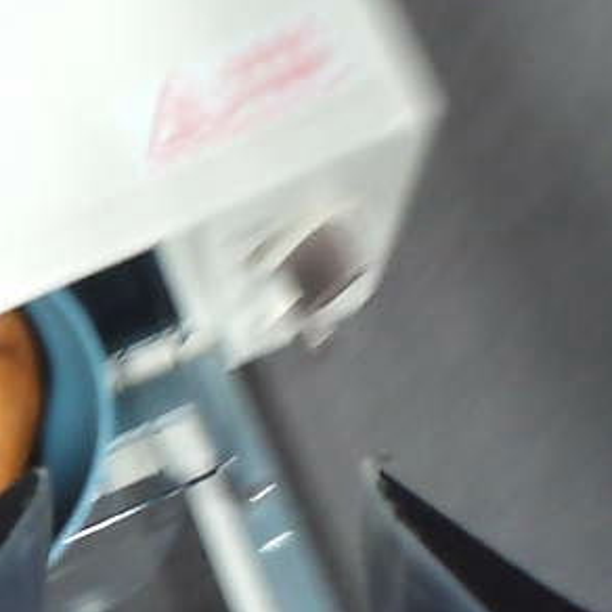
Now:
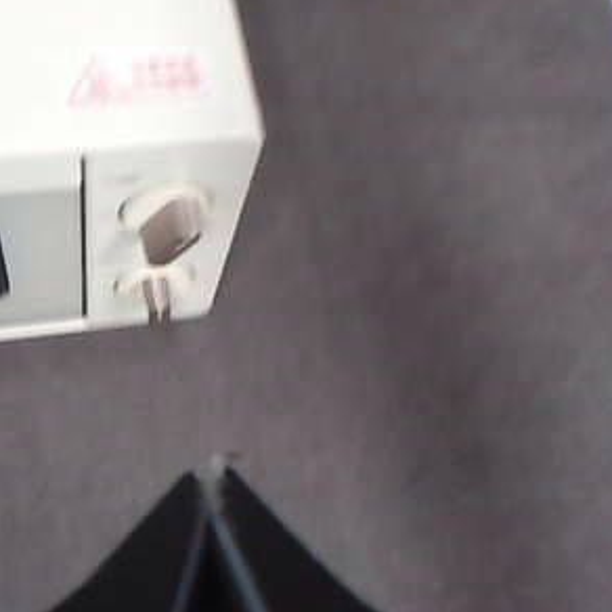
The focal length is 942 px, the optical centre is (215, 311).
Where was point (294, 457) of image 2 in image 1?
[520, 435]
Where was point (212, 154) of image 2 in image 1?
[360, 161]
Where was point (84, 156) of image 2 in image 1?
[194, 226]
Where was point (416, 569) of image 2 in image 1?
out of view
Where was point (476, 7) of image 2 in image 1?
out of view
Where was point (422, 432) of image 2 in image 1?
out of view
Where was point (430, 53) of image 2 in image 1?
out of view
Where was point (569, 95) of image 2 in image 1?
out of view
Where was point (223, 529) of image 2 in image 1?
on the gripper
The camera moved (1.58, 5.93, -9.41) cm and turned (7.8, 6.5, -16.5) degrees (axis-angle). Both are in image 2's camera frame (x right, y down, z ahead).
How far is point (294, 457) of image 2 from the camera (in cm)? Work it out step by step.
Match in image 1: (520, 435)
Lens distortion: small
With the camera's turn undone = (520, 435) rotated by (-7.8, -6.5, 16.5) degrees = (349, 630)
Parallax in y = 630 - 457 = 173 px
Pixels from centre = 630 - 311 = 319 px
Depth = (focal length * move down - pixels from centre * move ahead) / parallax = (942 * 5.93 - 319 * (-9.41)) / 173 = (5586.06 - (-3001.79)) / 173 = 8587.85 / 173 = 49.6 cm
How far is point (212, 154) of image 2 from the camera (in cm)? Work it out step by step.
Match in image 1: (360, 161)
Lens distortion: small
With the camera's turn undone = (360, 161) rotated by (-7.8, -6.5, 16.5) degrees = (270, 321)
Parallax in y = 321 - 154 = 167 px
Pixels from centre = 321 - 311 = 10 px
Depth = (focal length * move down - pixels from centre * move ahead) / parallax = (942 * 5.93 - 10 * (-9.41)) / 167 = (5586.06 - (-94.1)) / 167 = 5680.16 / 167 = 34.0 cm
